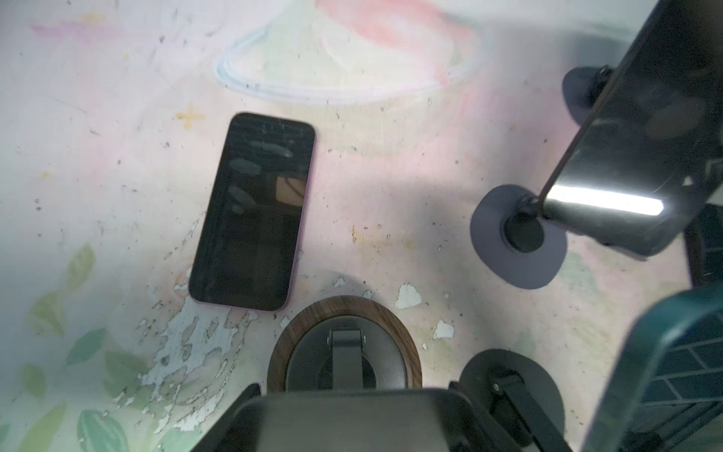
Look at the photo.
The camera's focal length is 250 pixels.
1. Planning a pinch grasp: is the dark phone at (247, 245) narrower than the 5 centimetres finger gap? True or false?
false
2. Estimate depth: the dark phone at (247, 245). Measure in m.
0.191 metres
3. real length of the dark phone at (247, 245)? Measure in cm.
14.6 centimetres
